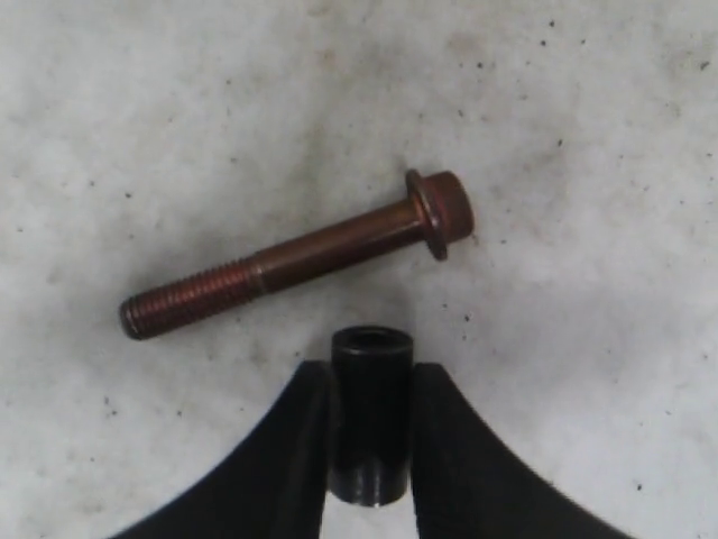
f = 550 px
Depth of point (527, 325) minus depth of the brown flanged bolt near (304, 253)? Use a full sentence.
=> In this image, point (527, 325) is behind the brown flanged bolt near (304, 253) by roughly 2 cm.
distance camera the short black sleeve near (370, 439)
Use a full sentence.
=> The camera is separated from the short black sleeve near (370, 439) by 11 cm.
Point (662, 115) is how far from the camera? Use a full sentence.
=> The distance between the lens and point (662, 115) is 13 cm.
